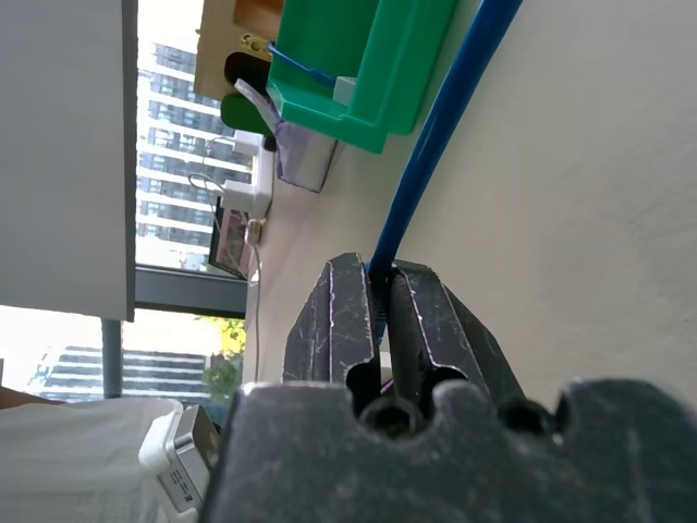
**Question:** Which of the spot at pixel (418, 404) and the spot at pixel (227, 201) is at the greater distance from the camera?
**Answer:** The spot at pixel (227, 201).

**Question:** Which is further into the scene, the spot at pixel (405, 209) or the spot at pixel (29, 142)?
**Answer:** The spot at pixel (29, 142).

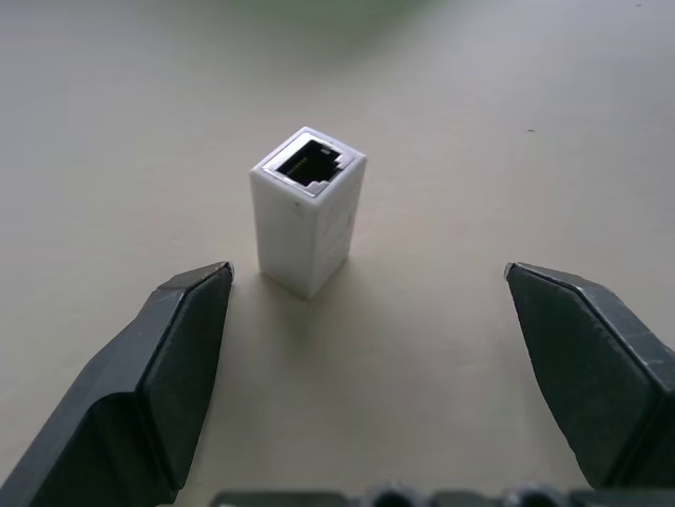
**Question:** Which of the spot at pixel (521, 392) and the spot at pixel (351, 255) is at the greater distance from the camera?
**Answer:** The spot at pixel (351, 255).

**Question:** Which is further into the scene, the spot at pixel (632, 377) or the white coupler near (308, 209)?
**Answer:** The white coupler near (308, 209).

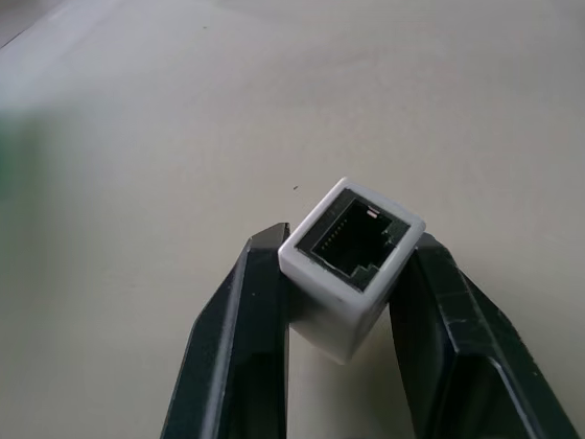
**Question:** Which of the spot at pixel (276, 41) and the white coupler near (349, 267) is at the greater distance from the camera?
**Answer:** The spot at pixel (276, 41).

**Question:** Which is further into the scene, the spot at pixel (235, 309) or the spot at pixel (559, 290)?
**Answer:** The spot at pixel (559, 290).

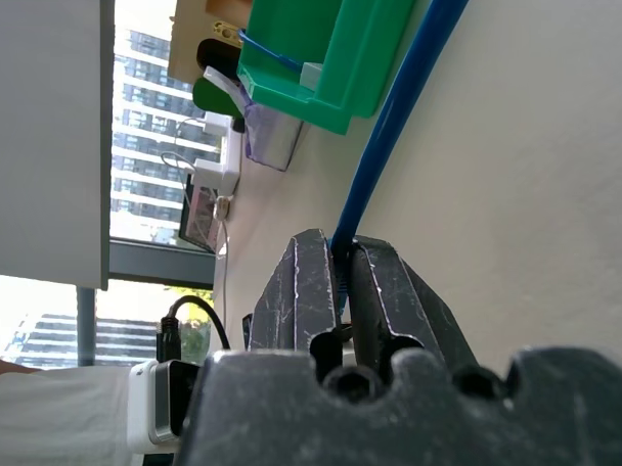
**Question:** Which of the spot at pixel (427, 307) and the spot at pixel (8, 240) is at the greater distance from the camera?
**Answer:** The spot at pixel (8, 240).

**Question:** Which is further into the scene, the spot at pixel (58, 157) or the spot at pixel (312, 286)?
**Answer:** The spot at pixel (58, 157).

